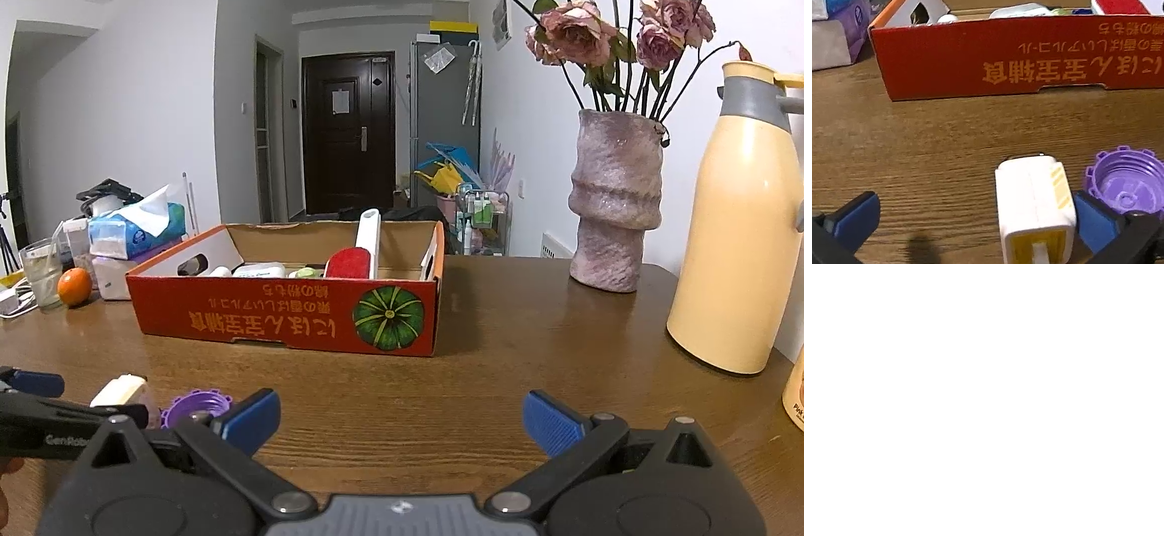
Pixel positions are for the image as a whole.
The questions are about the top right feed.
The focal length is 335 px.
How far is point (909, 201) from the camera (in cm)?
19.7
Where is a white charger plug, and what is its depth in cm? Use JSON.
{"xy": [1035, 208], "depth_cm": 13.6}
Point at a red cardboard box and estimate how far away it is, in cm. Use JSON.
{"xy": [1057, 65], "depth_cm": 26.0}
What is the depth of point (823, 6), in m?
0.321
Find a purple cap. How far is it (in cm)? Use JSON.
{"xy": [1131, 184], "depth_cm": 17.0}
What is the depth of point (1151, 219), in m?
0.090
